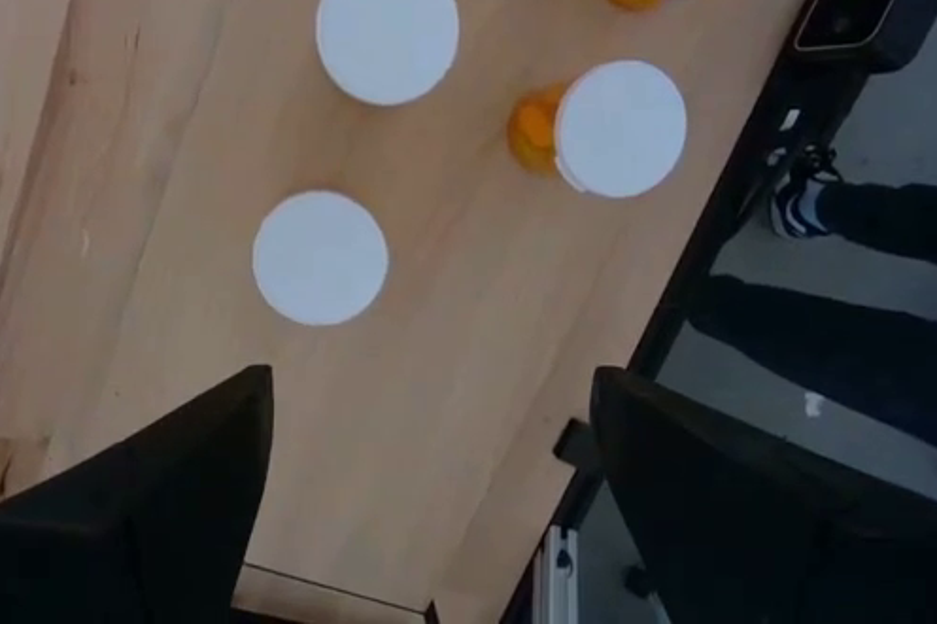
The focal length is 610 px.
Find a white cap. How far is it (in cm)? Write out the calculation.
Location: (388, 6)
Opposite edges: (316, 27), (458, 27)
Size in pixels = 458 − 316 = 142 px
Actual size ≈ 4.4 cm
Distance = focal length × actual size ÷ size in pixels = 610 × 4.4 ÷ 142 = 18.9 cm
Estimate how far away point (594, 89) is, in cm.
20.3
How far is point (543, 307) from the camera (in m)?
0.30
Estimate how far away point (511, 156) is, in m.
0.28
